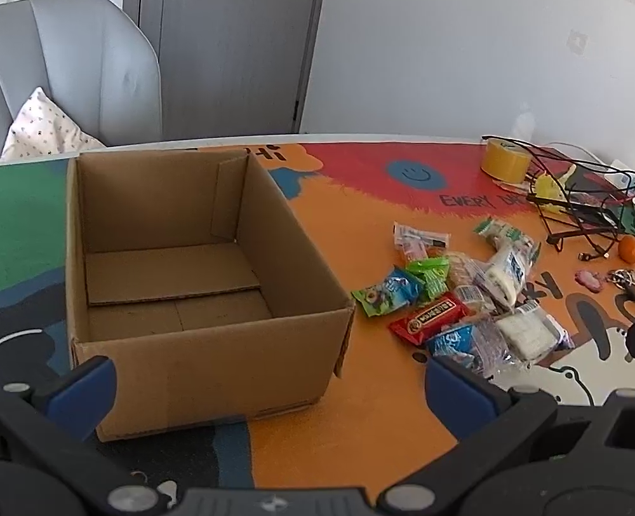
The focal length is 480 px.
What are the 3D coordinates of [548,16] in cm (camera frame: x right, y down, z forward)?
(60.3, -60.1, 98.7)

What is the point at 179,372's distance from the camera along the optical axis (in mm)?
237

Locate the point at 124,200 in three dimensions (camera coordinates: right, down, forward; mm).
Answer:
(-166, -50, 382)

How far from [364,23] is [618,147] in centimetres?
117.4

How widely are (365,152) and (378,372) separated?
0.43 meters

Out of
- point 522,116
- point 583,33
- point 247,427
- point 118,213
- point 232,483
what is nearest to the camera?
point 232,483

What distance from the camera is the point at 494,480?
0.06 metres

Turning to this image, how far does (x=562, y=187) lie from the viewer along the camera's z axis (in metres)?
0.69

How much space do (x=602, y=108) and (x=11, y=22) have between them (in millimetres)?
1294

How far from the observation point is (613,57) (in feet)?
2.79

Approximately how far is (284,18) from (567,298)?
1906mm

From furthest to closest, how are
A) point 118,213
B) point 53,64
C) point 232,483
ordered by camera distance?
point 53,64 → point 118,213 → point 232,483

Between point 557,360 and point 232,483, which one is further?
point 557,360

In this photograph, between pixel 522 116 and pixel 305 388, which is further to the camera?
pixel 522 116

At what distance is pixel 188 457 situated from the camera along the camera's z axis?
10.83 inches

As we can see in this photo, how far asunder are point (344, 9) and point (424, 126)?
28.37 inches

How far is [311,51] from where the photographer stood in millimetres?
2115

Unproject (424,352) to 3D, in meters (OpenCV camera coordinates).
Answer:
(0.093, 0.081, 0.395)

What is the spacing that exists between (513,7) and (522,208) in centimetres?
75.2

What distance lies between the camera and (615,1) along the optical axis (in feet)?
2.62

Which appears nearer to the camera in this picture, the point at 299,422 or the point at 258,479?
the point at 258,479

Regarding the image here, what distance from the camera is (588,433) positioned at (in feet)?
0.24

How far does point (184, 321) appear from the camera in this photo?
36.2 centimetres
